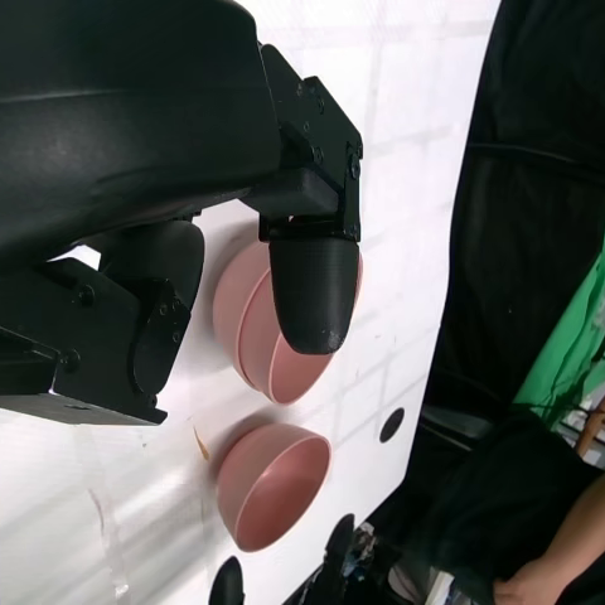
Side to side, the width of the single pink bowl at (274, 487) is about 10.3 cm.
